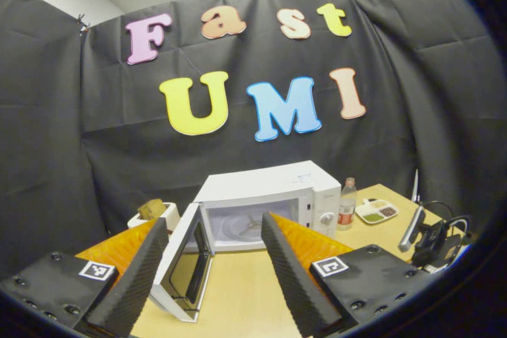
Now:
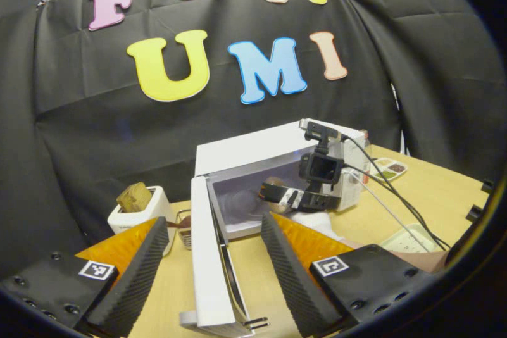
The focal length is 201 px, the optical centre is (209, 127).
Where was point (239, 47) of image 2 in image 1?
[257, 88]
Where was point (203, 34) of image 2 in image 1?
[224, 75]
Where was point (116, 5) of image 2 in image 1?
[150, 41]
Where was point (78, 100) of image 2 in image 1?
[117, 126]
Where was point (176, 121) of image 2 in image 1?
[198, 151]
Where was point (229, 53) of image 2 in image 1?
[247, 94]
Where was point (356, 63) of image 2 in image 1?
[376, 99]
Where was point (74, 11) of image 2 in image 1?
[114, 42]
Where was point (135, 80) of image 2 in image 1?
[165, 115]
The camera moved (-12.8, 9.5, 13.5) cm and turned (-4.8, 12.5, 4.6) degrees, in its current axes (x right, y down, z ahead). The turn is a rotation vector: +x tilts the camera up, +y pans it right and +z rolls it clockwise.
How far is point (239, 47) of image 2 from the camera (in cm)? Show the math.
In image 1: (257, 88)
Lens distortion: too large to triangulate
Depth by eye ~ 85.5 cm
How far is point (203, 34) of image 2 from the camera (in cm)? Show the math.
In image 1: (224, 75)
Lens distortion: too large to triangulate
Depth by eye ~ 82.9 cm
